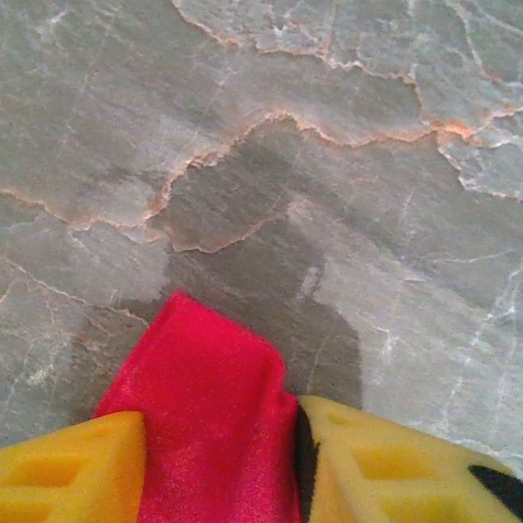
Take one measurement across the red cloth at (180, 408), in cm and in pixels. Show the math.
Actual span ≈ 4.1 cm
Endpoints: (97, 410), (296, 406)
Span in pixels = √((296 - 97)² + (410 - 406)²) = 199 px
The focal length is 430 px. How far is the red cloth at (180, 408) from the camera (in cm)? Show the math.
Distance from the camera = focal length · actual span / span in pixels = 430 · 4.1 / 199 = 8.9 cm
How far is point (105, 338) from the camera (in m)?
0.093
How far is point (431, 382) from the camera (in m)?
0.094
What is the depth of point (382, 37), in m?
0.085
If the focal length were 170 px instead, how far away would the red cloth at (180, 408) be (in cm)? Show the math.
Distance from the camera = focal length · actual span / span in pixels = 170 · 4.1 / 199 = 3.5 cm
